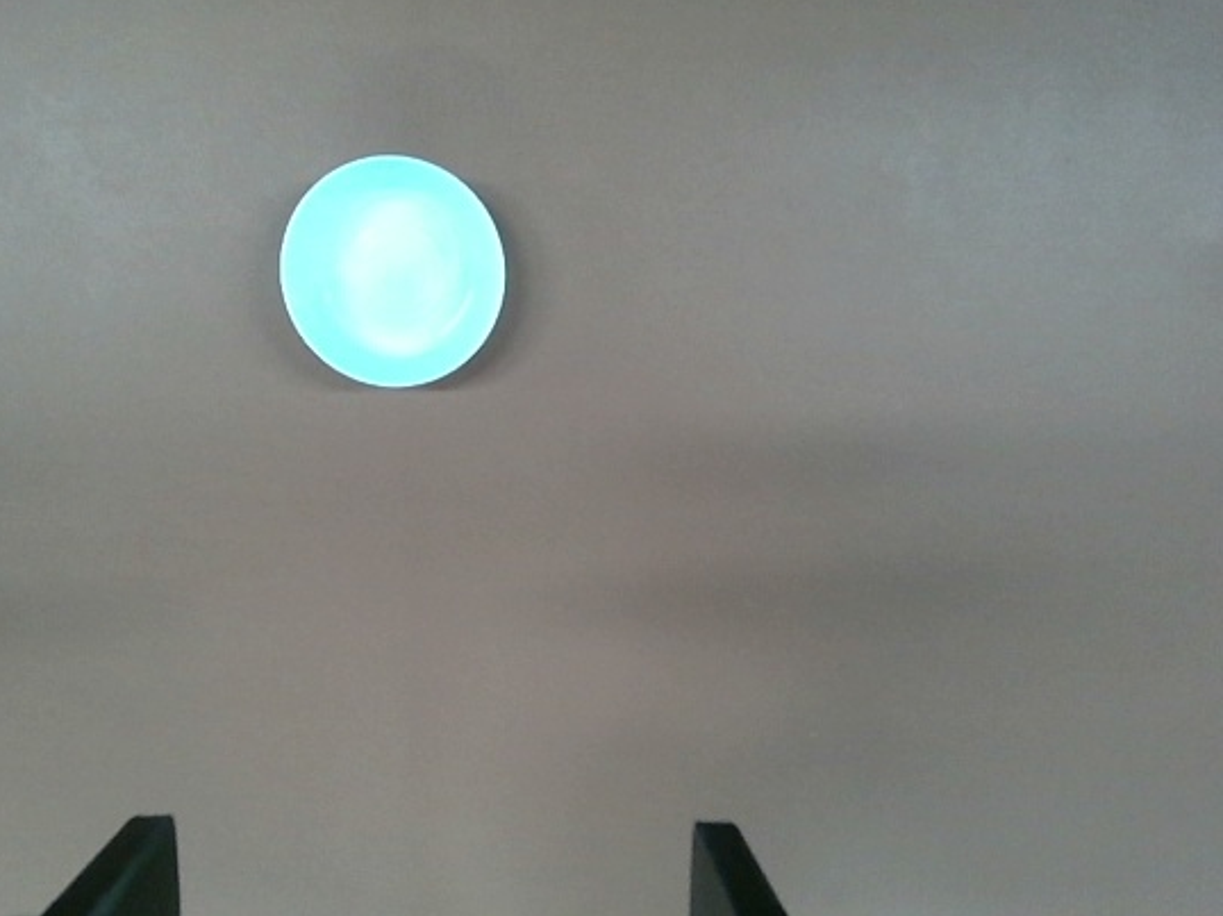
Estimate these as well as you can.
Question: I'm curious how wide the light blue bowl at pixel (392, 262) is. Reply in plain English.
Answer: The estimated width of the light blue bowl at pixel (392, 262) is 12.2cm.

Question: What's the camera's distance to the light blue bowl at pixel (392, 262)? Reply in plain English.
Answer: The camera is separated from the light blue bowl at pixel (392, 262) by 50.6cm.

